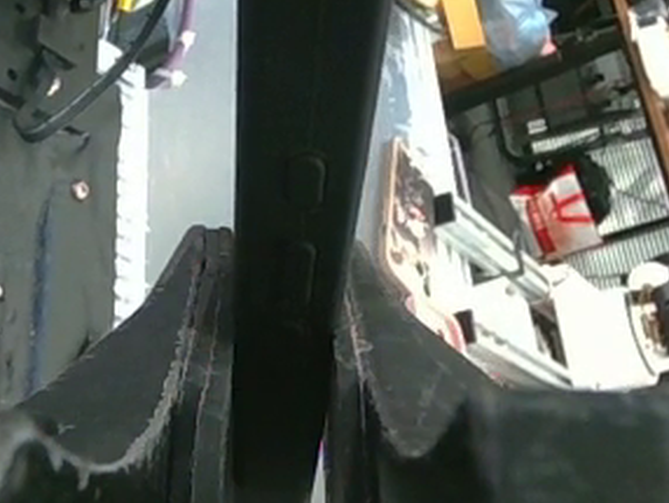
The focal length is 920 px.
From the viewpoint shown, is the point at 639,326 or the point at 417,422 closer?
the point at 417,422

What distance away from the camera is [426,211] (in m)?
0.819

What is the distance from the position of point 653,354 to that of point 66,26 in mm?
784

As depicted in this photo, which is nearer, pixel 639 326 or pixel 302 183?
pixel 302 183

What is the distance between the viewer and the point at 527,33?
10.548 feet

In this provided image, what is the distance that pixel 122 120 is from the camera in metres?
0.495

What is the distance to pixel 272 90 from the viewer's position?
0.081 meters

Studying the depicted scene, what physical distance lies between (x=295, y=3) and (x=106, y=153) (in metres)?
0.419

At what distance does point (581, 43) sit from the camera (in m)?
3.404

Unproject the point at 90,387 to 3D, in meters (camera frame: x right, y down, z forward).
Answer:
(-0.022, 0.012, 0.082)

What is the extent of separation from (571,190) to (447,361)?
3989 millimetres

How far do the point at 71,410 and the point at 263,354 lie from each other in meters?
0.031

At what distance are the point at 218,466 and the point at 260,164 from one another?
2.9 cm

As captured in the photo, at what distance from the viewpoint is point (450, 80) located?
346.6cm

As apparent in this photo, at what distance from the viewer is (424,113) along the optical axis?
922mm

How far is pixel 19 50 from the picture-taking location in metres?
0.429

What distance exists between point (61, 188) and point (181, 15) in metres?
0.183

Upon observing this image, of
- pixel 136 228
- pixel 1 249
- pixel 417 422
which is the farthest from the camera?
pixel 136 228

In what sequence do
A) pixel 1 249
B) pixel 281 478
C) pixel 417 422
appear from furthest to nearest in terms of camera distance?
pixel 1 249, pixel 281 478, pixel 417 422

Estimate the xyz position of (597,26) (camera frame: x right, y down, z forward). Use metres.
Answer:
(1.017, -0.869, 3.514)

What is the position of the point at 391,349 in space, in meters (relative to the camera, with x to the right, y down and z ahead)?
(0.006, 0.010, 0.094)

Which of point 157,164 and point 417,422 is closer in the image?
point 417,422

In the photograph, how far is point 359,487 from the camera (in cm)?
7.1
